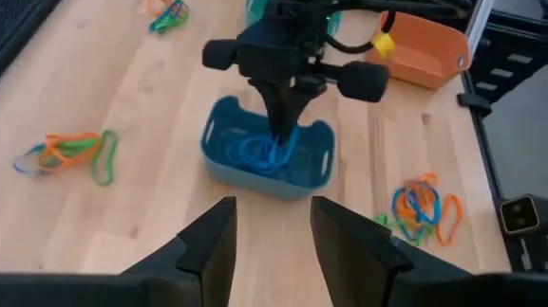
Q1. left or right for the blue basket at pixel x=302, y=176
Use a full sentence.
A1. In this image, the blue basket at pixel x=302, y=176 sits on the gripper's right.

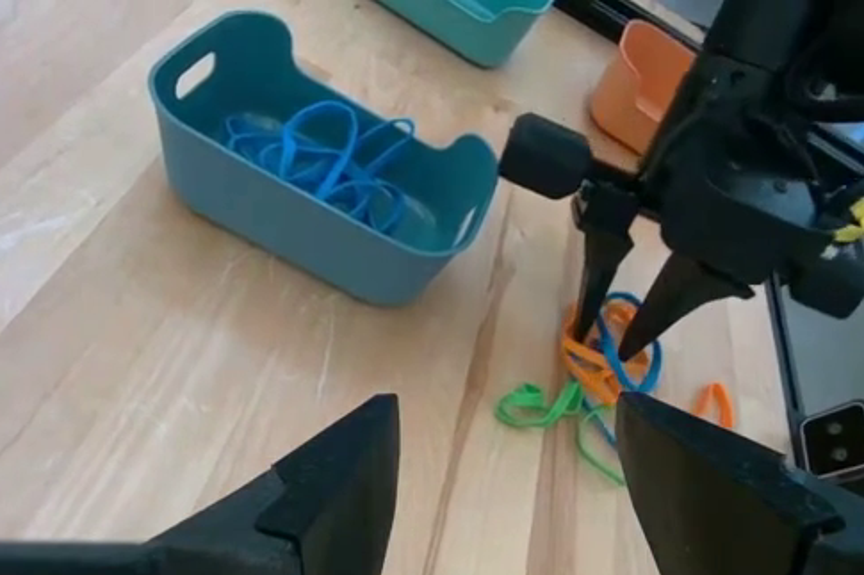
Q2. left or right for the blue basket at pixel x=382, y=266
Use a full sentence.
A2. In this image, the blue basket at pixel x=382, y=266 sits on the gripper's left.

